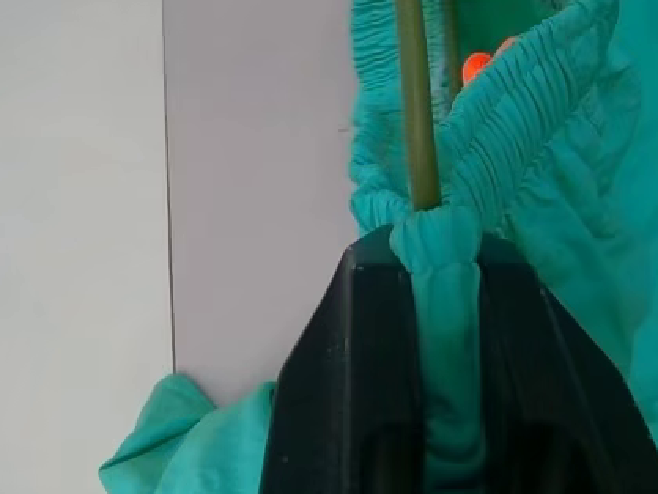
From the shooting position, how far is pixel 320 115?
334 mm

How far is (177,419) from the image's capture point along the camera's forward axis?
0.281 metres

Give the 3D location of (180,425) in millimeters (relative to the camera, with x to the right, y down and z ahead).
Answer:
(-66, 79, 280)

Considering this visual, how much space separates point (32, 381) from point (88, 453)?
6.2 cm

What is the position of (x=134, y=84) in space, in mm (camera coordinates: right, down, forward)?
(-127, -107, 406)

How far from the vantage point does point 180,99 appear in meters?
0.383

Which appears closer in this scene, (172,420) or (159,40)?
(172,420)

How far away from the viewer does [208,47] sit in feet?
1.276

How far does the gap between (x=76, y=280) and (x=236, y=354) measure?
0.403 feet

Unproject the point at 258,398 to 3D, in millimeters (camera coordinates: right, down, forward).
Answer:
(-28, 61, 253)

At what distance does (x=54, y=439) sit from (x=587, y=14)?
1.082ft

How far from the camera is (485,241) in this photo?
0.080 m

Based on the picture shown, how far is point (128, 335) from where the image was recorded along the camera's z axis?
0.339 meters

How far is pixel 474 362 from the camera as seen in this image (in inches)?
2.67

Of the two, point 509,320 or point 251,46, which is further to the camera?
point 251,46

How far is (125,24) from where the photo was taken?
43.1 centimetres

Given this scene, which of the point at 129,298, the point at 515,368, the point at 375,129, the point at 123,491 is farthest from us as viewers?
the point at 129,298

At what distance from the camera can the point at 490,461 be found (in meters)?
0.065

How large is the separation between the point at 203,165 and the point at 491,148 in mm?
279

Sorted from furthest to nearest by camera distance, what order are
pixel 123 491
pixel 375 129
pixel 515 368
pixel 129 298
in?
pixel 129 298 → pixel 123 491 → pixel 375 129 → pixel 515 368

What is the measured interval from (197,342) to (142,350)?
0.034 meters

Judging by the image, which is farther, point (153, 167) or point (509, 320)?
point (153, 167)

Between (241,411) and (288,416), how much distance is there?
19.8cm
